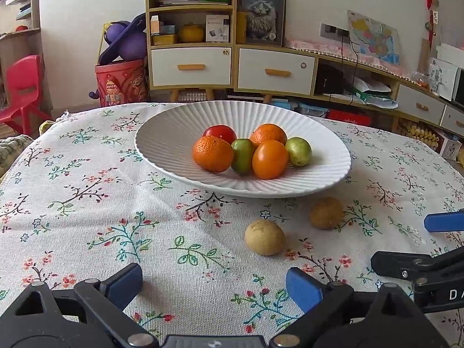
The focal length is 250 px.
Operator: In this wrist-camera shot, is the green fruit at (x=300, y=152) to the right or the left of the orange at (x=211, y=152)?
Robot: right
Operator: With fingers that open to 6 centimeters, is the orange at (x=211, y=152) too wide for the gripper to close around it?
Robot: no
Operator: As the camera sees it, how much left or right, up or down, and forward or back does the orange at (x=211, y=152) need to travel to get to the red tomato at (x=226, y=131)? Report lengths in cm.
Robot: 1.4 centimeters right, then 3.2 centimeters up, then 4.1 centimeters forward
